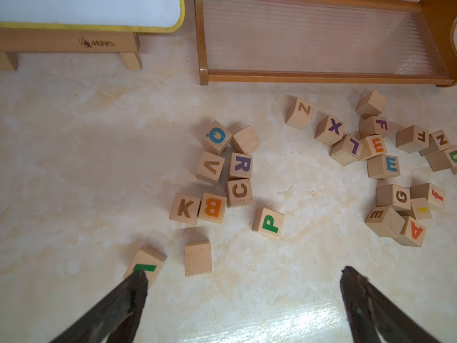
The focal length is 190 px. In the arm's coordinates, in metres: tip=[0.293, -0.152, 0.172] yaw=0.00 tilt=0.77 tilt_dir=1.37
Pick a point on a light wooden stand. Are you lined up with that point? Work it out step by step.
Light wooden stand: pixel (106, 43)
Spot straight below the gripper: (217, 247)
Gap right in the image ≈ -0.146 m
Gap up in the image ≈ 0.224 m
Image right, in the arm's axes = (cos(yaw), sin(yaw)) = (cos(0.00), sin(0.00)) = (1.000, 0.000)
Image up, in the arm's axes = (-sin(yaw), cos(yaw)) = (0.000, 1.000)
Move = gap right × image right + gap up × image up = -0.146 × (1.000, 0.000) + 0.224 × (0.000, 1.000) = (-0.146, 0.224) m
Goal = tip + move = (0.293, -0.152) + (-0.146, 0.224) = (0.147, 0.072) m
Length of the move = √((-0.146)² + 0.224²) = 0.267 m
Lined up (within 0.02 m)? 0.267 ≥ 0.02, so no
